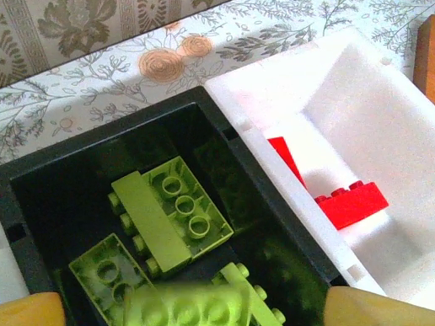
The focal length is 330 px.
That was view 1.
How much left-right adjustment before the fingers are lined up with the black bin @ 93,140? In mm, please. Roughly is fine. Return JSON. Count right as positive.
{"right_mm": -49}
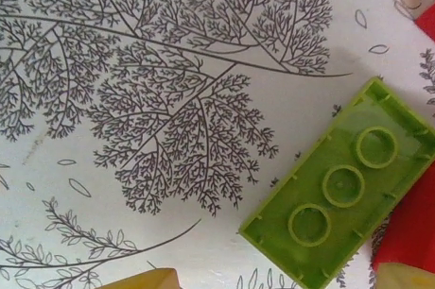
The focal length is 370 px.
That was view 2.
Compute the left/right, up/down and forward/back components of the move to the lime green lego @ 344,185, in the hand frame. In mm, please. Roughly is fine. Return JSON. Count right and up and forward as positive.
{"right_mm": 22, "up_mm": 9, "forward_mm": 34}
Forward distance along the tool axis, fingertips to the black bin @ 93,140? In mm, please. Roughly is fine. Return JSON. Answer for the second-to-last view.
{"result_mm": 86}
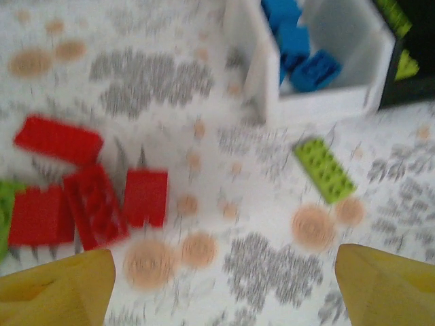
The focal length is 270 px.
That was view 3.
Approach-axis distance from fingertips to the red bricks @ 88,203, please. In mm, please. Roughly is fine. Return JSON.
{"result_mm": 100}
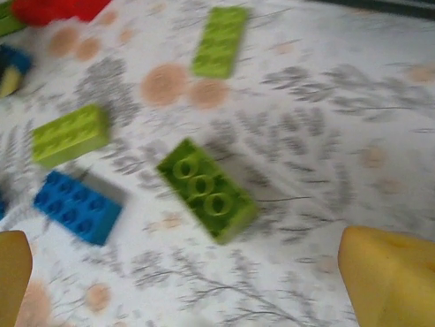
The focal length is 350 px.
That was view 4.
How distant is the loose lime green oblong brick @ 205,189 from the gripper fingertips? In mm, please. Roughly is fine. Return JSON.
{"result_mm": 123}
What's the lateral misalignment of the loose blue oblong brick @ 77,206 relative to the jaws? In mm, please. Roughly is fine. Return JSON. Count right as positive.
{"right_mm": -73}
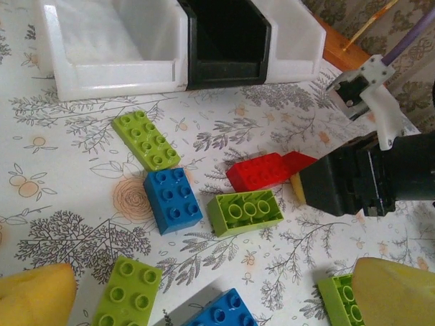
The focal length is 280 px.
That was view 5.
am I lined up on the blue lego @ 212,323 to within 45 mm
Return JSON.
{"result": false}
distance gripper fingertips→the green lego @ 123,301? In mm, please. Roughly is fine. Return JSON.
{"result_mm": 104}
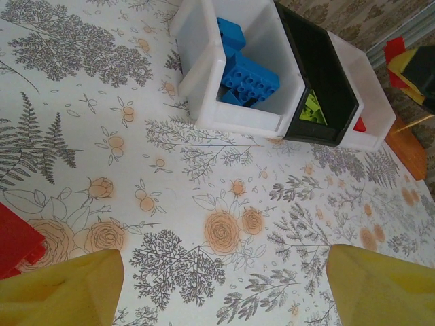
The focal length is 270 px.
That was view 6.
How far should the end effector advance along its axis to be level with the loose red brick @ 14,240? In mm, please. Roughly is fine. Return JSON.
{"result_mm": 40}
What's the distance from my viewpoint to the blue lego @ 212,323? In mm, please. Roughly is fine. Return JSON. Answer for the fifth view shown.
{"result_mm": 186}
